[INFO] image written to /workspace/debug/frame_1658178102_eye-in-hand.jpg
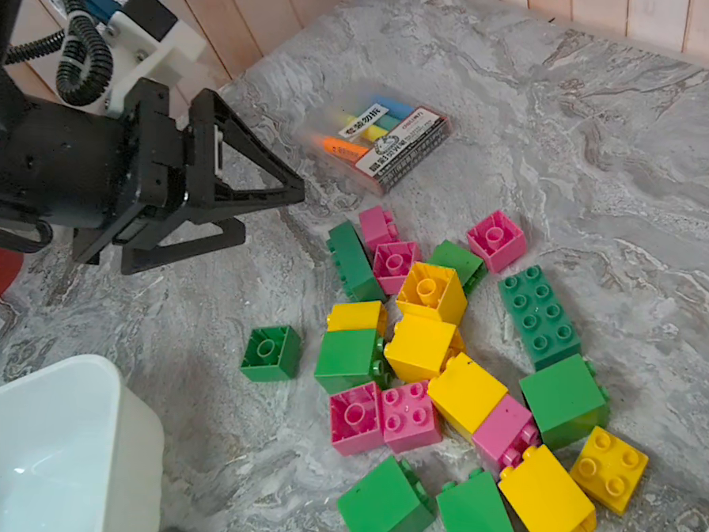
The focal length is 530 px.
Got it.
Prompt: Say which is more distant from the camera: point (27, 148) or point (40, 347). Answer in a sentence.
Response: Of point (27, 148) and point (40, 347), the one farther from the camera is point (40, 347).

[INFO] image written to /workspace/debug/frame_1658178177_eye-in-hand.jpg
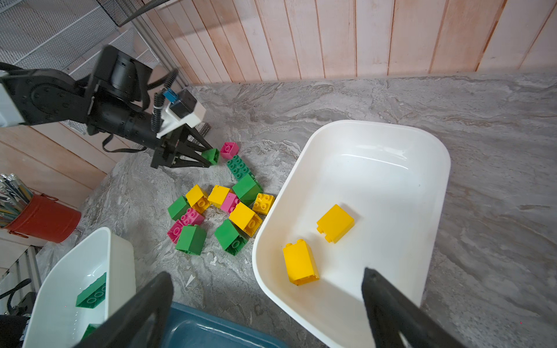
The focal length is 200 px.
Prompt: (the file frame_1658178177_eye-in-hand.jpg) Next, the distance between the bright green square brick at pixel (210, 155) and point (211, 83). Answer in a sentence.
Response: A string stretched from the bright green square brick at pixel (210, 155) to point (211, 83) would measure 42.2 centimeters.

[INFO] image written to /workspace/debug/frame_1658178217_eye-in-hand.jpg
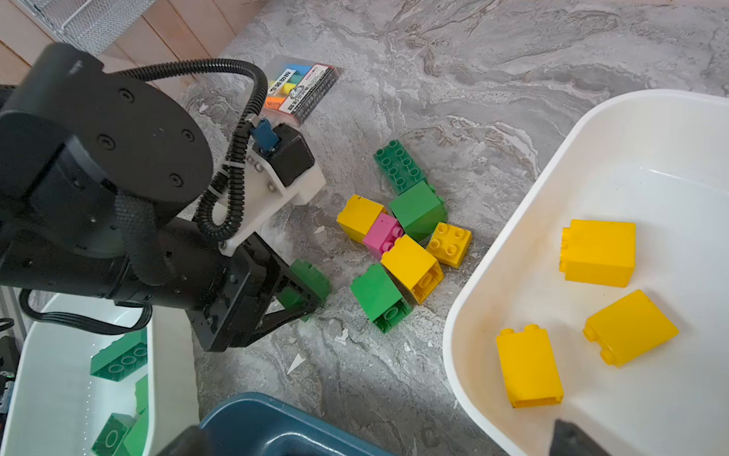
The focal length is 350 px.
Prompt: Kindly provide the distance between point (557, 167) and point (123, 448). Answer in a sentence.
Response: Point (123, 448) lies at a distance from point (557, 167) of about 42.3 centimeters.

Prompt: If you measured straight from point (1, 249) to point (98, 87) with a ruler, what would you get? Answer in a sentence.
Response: Taking depth into account, point (1, 249) and point (98, 87) are 8.8 centimeters apart.

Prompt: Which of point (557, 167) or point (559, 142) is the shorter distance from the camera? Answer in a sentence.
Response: The nearer to the camera, of point (557, 167) and point (559, 142), is point (557, 167).

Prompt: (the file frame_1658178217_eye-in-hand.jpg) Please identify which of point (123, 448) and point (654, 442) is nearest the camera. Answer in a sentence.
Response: Comparing how far point (123, 448) and point (654, 442) are from the camera, the nearer is point (654, 442).

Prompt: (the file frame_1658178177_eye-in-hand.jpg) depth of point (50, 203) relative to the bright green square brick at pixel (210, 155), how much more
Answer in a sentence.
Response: Subtracting the depth of the bright green square brick at pixel (210, 155) from that of point (50, 203) gives 11.2 centimeters.

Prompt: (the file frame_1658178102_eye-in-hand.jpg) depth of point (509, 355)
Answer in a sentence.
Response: Point (509, 355) lies at roughly 34.2 centimeters from the camera.

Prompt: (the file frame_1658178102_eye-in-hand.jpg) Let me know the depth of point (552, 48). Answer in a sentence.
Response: Along the camera's viewing axis, point (552, 48) is 51.1 centimeters out.

